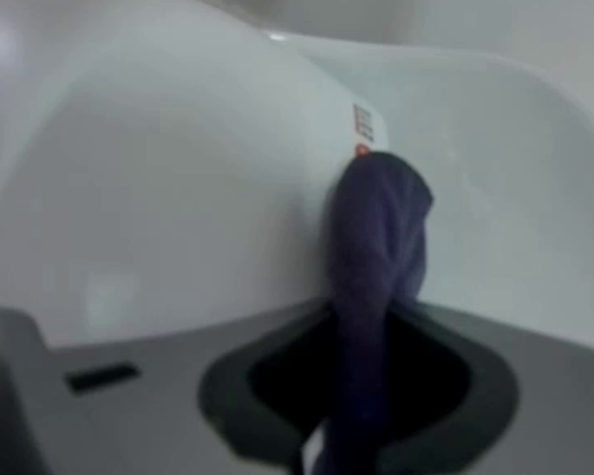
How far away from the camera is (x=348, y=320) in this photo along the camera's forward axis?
100 millimetres

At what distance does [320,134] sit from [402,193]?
0.214 ft

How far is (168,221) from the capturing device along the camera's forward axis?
0.101 m

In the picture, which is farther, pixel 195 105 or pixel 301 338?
pixel 195 105

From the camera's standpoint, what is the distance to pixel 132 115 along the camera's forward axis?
99 millimetres

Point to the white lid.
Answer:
[146,195]

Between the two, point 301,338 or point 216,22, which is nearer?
point 301,338

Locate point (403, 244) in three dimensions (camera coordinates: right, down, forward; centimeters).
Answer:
(5.0, 0.4, 11.1)

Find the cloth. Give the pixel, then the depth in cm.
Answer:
[372, 260], 10.2 cm

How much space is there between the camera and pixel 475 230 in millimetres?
146

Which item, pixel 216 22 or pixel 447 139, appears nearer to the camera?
pixel 216 22

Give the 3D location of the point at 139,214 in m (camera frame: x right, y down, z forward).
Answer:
(-0.064, -0.007, 0.097)

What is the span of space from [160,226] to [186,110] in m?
0.058

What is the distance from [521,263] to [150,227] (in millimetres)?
208

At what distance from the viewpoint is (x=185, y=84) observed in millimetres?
113

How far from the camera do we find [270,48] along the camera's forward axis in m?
0.149

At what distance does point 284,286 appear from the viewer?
0.392ft

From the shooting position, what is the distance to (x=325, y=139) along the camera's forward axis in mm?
144

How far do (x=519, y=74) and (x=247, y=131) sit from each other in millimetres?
210
